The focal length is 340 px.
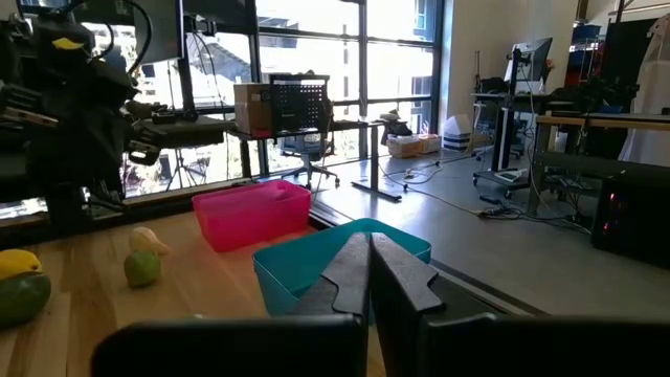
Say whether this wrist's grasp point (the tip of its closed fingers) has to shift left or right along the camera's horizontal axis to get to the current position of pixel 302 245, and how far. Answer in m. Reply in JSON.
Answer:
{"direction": "left", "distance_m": 0.060}

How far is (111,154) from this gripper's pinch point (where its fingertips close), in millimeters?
411

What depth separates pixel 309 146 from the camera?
3.899 m

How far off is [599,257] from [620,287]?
1.281 ft

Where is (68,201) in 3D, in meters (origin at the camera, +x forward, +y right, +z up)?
(0.599, -0.487, -0.022)

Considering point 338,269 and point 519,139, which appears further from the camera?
point 519,139

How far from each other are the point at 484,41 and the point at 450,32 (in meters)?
0.516

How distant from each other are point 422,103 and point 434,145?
27.82 inches

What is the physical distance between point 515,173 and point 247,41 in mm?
3295

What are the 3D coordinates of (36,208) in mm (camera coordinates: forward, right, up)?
(647, -589, -37)

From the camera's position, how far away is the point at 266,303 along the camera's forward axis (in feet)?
1.276

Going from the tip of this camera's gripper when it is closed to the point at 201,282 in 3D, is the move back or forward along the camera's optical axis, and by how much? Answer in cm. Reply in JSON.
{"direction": "forward", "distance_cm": 34.6}

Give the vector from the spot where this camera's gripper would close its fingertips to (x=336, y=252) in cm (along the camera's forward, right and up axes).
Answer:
(35.0, -1.7, -6.7)

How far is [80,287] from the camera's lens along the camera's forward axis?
0.446 metres

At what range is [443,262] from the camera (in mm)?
2278

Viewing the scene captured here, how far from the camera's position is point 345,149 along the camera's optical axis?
457.3 centimetres

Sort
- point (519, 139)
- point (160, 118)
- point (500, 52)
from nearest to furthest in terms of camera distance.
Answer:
point (160, 118) → point (519, 139) → point (500, 52)

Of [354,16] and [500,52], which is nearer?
[354,16]

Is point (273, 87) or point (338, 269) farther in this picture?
point (273, 87)

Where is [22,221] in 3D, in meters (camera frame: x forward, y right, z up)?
(0.611, -0.581, -0.058)

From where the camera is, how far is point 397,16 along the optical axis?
4613 millimetres

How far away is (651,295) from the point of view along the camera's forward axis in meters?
1.856

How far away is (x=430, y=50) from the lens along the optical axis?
4984 millimetres

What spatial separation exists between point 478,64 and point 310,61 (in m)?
2.417

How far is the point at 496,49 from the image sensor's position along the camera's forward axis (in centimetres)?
481.6

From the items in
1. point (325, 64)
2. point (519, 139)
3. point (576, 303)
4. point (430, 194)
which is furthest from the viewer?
point (325, 64)

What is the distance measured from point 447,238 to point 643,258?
4.049 ft
